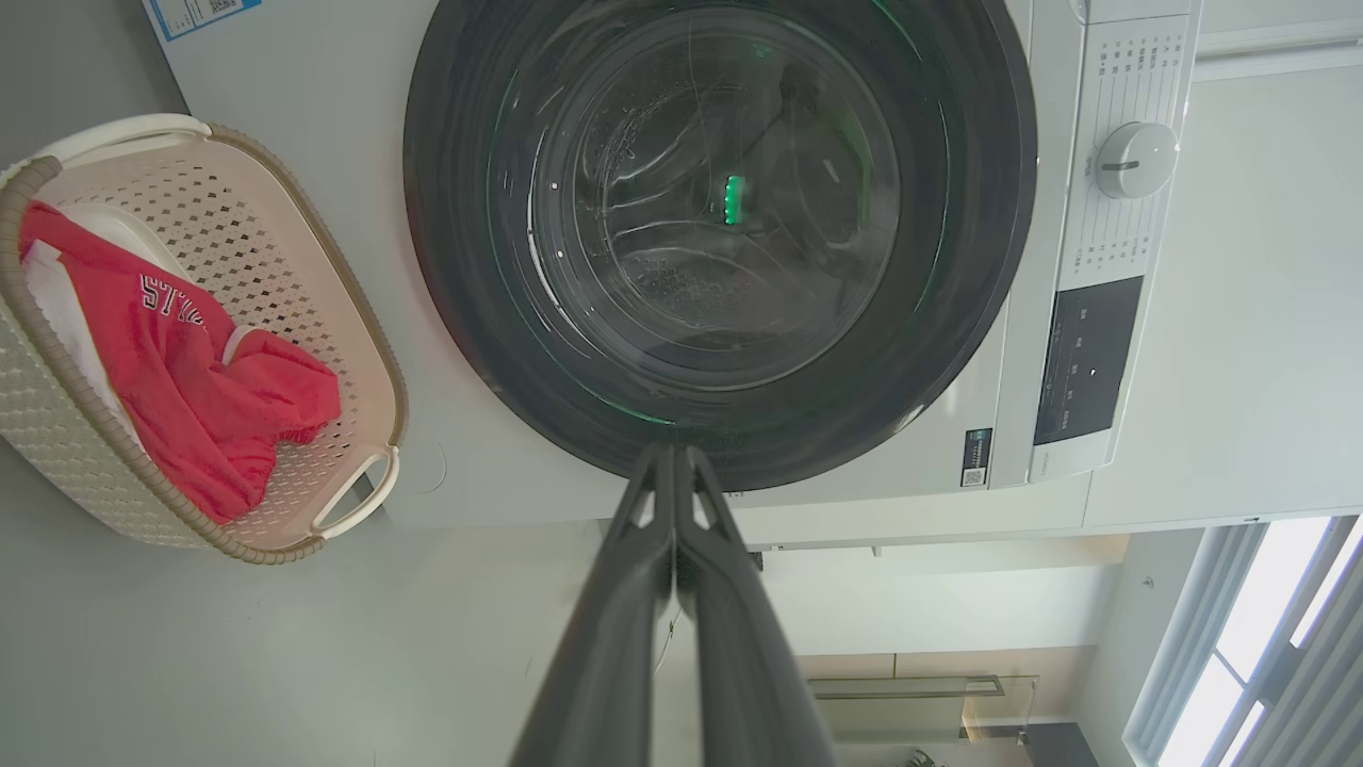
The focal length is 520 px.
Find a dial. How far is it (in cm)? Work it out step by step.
Pixel: (1134, 160)
Opposite edges: (1095, 160), (1176, 160)
Size in pixels = 1176 - 1095 = 81 px
Actual size ≈ 5.5 cm
Depth = focal length * actual size / size in pixels = 520 * 5.5 / 81 = 35.3 cm
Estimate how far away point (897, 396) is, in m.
0.40
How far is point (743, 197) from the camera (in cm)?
40.7
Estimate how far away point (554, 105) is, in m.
0.35
